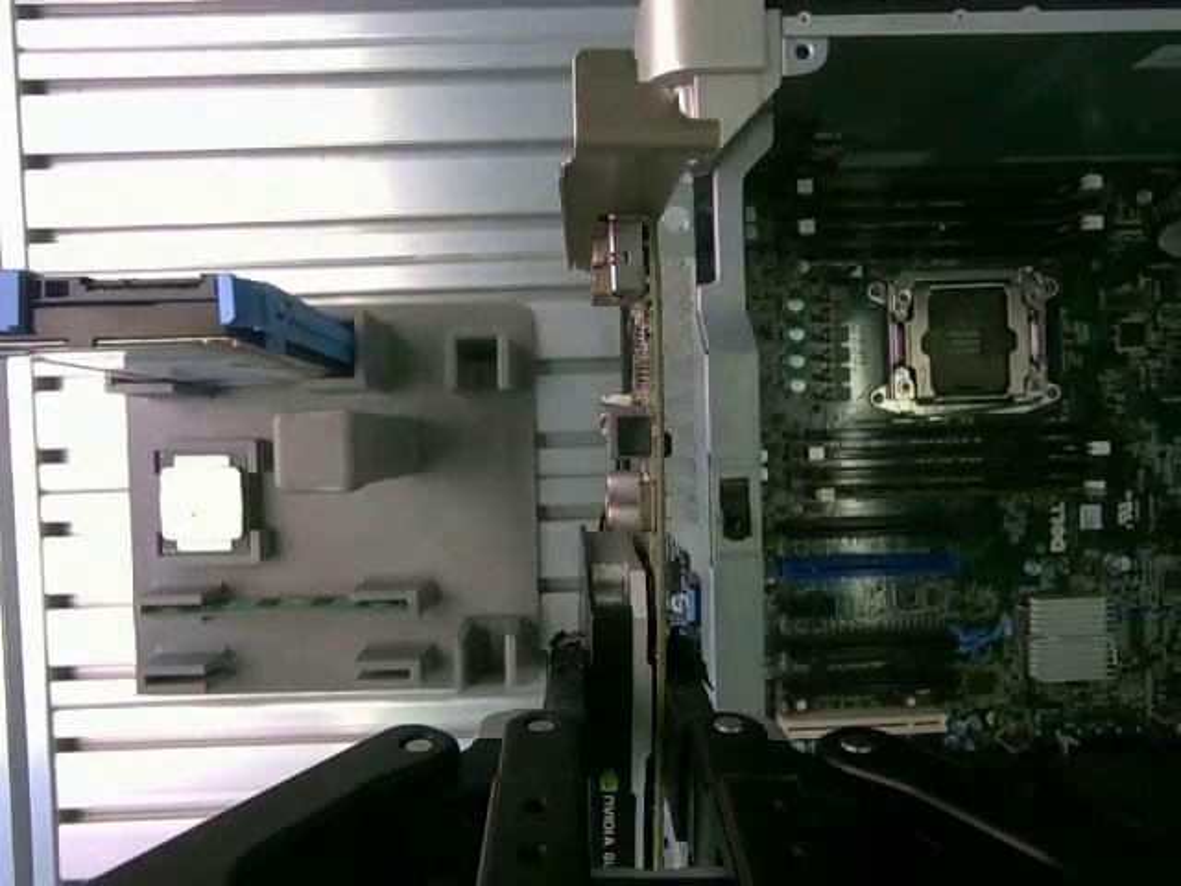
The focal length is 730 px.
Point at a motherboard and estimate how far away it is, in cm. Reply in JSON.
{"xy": [969, 327], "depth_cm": 37.9}
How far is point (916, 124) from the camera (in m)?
0.323
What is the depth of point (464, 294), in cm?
39.8
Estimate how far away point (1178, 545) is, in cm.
38.7
